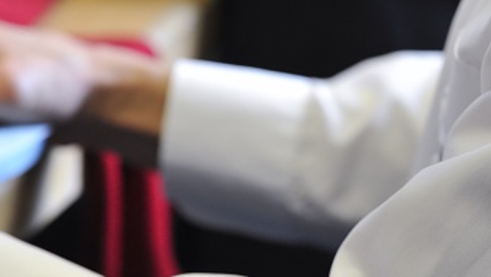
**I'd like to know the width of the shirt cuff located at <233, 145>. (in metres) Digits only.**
0.12

